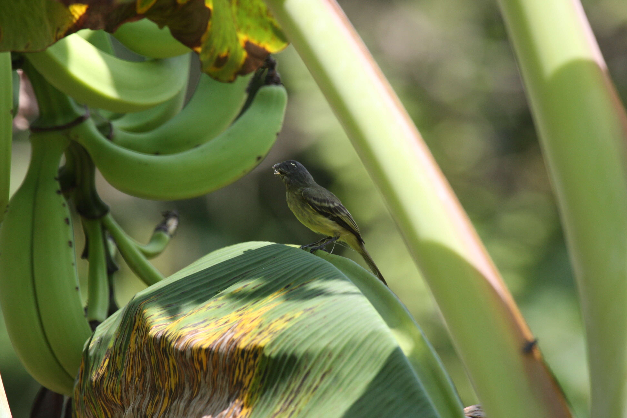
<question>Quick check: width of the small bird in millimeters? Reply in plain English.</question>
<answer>To grasp the small bird, the gripper must open about 47 mm.</answer>
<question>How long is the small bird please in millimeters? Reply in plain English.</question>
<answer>Along its longest axis, the small bird measures 126 mm.</answer>
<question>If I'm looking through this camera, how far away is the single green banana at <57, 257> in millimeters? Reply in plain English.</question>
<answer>The estimated depth of the single green banana at <57, 257> from the camera is 564 mm.</answer>
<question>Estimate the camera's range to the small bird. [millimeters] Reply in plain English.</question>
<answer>The small bird has a depth from the camera of 653 mm.</answer>
